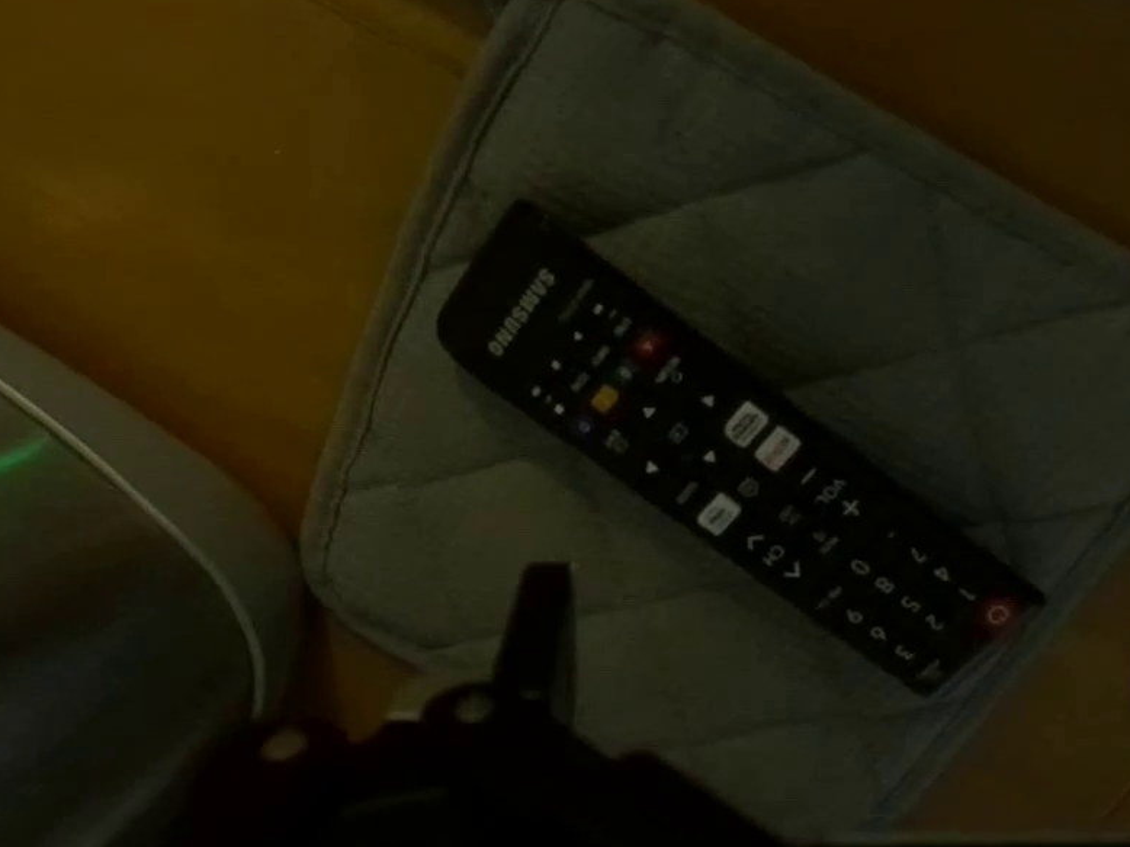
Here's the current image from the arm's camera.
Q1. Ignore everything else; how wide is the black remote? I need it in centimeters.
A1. 4.2

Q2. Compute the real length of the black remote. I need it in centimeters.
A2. 16.8

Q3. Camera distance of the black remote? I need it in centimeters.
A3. 26.0

